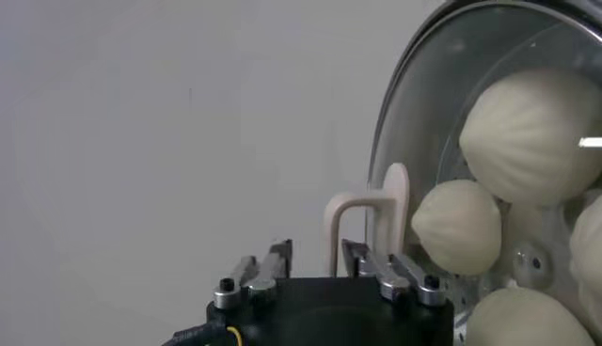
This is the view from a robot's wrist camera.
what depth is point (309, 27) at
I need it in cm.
46.5 cm
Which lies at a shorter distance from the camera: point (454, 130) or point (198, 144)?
point (454, 130)
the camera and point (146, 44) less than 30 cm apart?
no
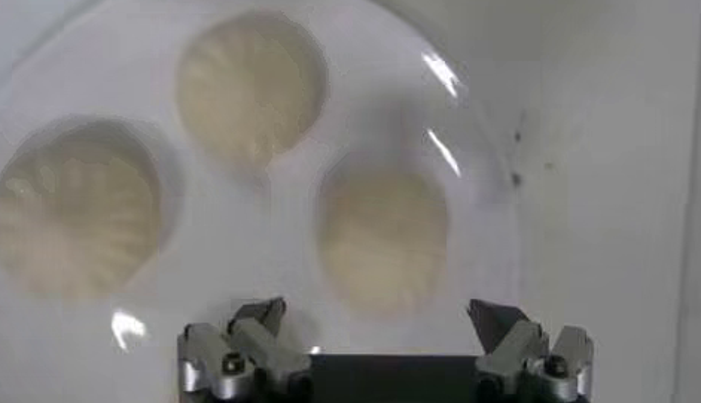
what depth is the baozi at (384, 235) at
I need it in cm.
30.6 cm
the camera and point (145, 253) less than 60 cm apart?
yes
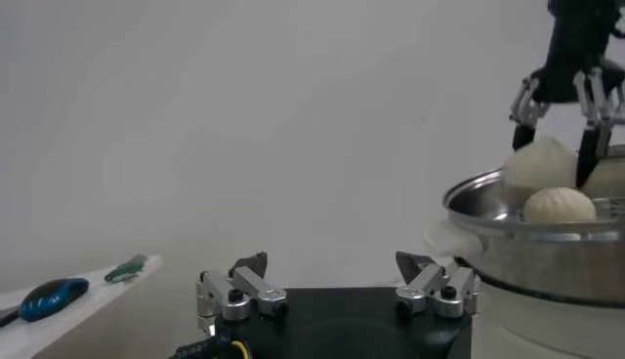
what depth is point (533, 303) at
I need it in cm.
29.2 cm
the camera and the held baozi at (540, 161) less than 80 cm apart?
yes
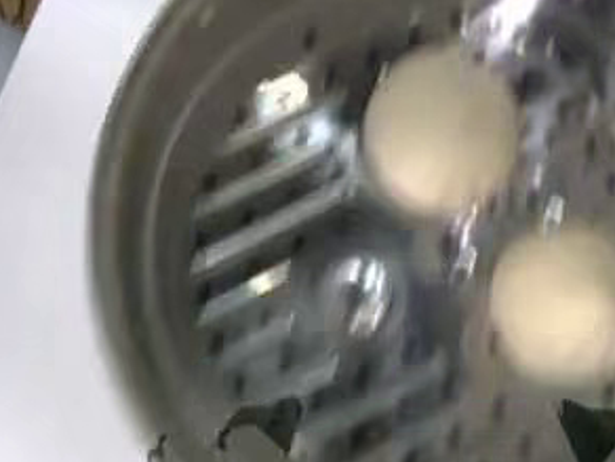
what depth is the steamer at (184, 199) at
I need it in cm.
33.7 cm
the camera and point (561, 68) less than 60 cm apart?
yes
